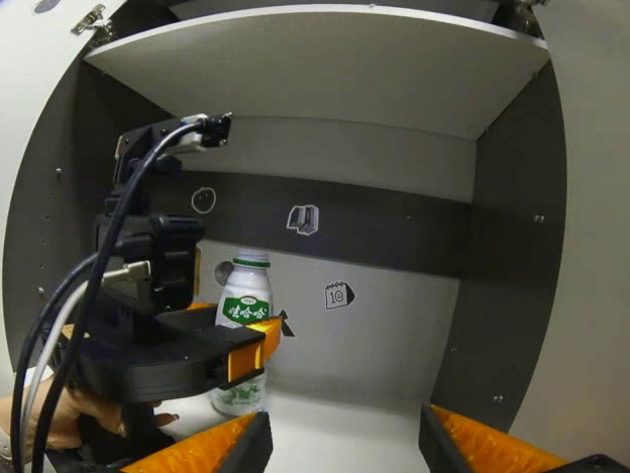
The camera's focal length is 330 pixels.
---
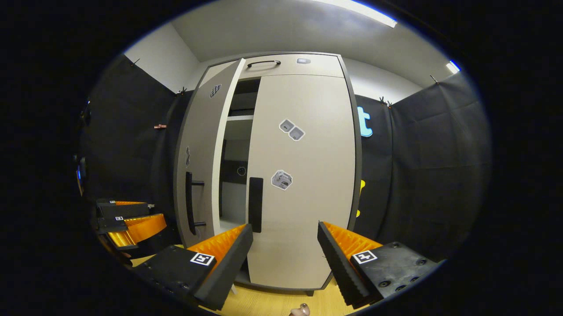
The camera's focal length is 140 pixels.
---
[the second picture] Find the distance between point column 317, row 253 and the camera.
Its depth is about 10.6 inches.
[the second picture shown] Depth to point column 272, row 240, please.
Estimated at 11.3 inches.
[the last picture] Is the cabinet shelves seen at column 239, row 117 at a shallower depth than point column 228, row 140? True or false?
true
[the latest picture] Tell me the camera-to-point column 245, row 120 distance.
Estimated at 15.2 inches.
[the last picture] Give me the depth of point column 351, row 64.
It's about 37.4 inches away.
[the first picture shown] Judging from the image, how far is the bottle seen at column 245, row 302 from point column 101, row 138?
Approximately 12.2 inches.
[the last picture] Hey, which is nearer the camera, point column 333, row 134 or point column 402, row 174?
The nearer one is point column 333, row 134.
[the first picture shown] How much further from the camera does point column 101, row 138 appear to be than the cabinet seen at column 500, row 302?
The gap is 3.9 inches.
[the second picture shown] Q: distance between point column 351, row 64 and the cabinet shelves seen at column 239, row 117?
Around 54.9 inches, point to point.
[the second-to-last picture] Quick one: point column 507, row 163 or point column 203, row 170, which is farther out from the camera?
Point column 203, row 170 is further away.
